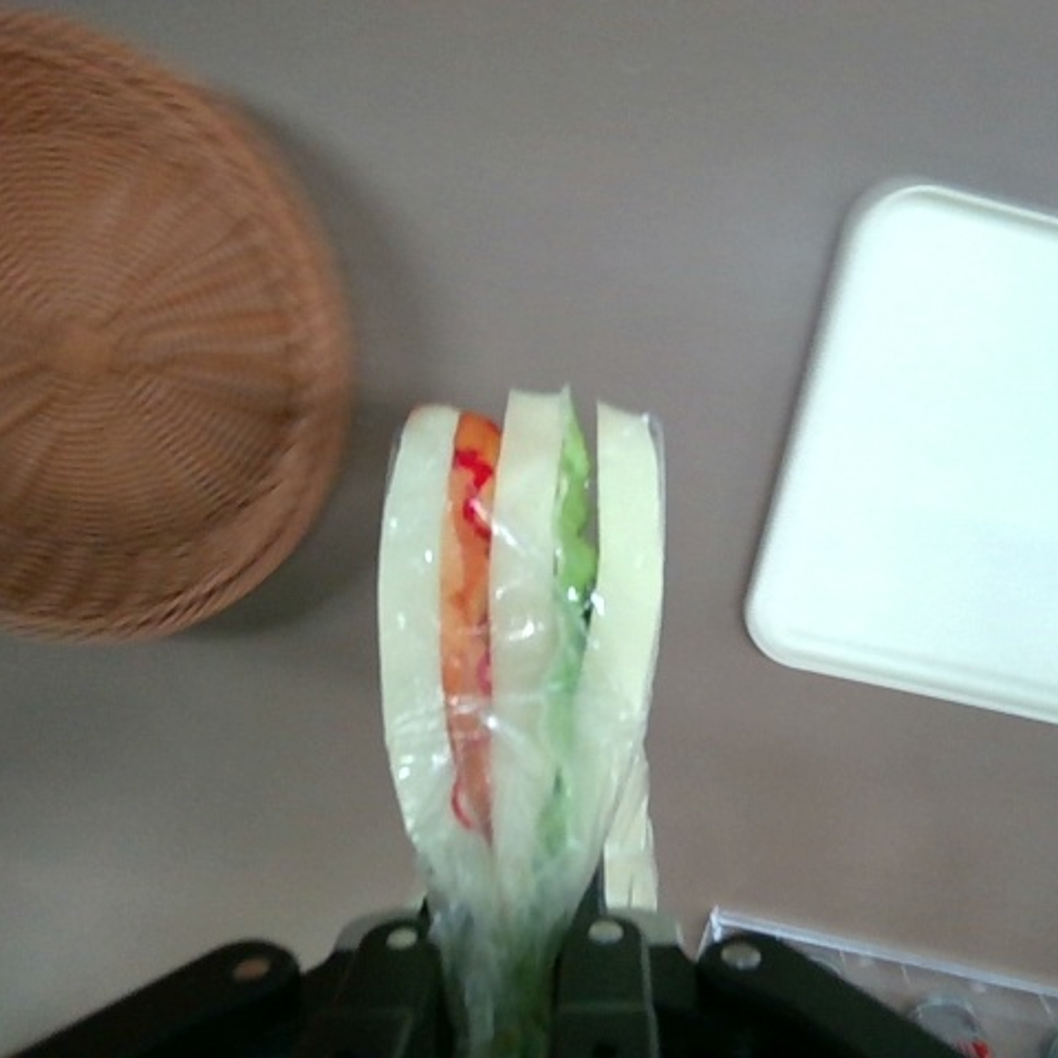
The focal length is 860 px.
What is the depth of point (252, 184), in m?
0.39
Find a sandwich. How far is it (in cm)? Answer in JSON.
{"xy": [523, 640], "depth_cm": 13.8}
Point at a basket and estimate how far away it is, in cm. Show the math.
Position in the image: (102, 331)
Edges: (141, 56), (141, 635)
Apparent size = 635 − 56 = 579 px
Physical size ≈ 27.4 cm
Depth = focal length × physical size ÷ apparent size = 860 × 27.4 ÷ 579 = 40.7 cm
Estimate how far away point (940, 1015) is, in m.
0.56
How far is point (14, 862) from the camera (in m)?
0.54
